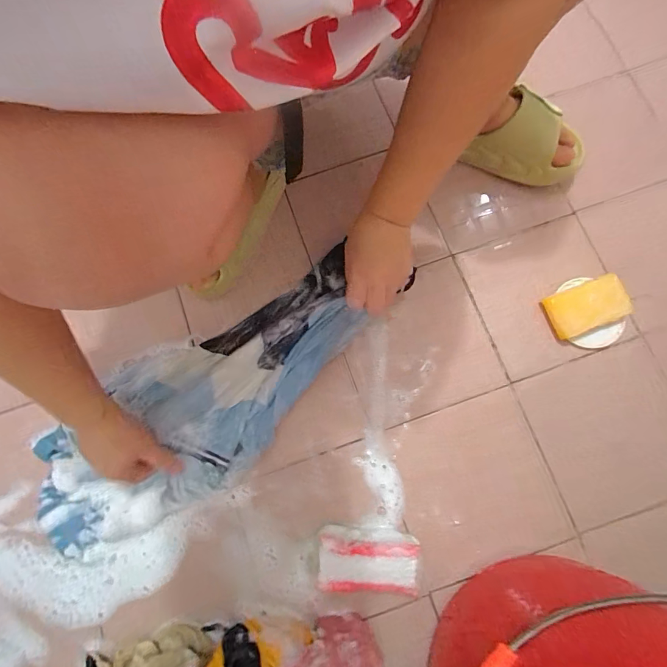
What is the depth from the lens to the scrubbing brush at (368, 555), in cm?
43.6
